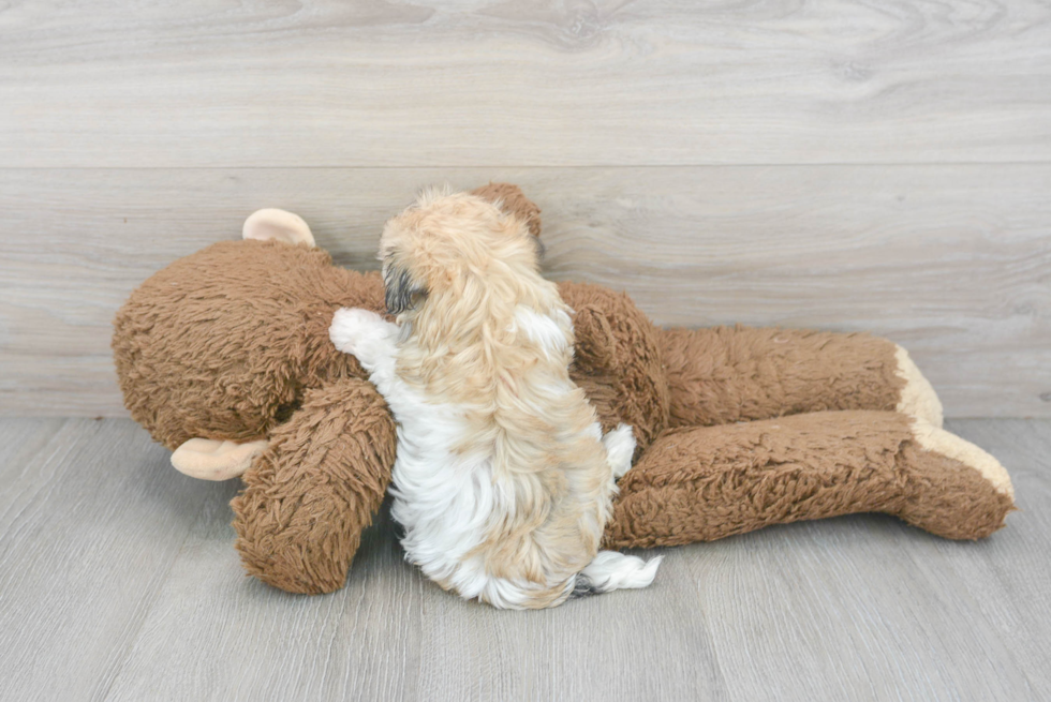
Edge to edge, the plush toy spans 231 millimeters.
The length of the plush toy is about 599 millimeters.
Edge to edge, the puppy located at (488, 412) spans 115 millimeters.
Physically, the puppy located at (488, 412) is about 266 millimeters in length.
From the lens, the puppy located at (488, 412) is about 644 millimeters away.
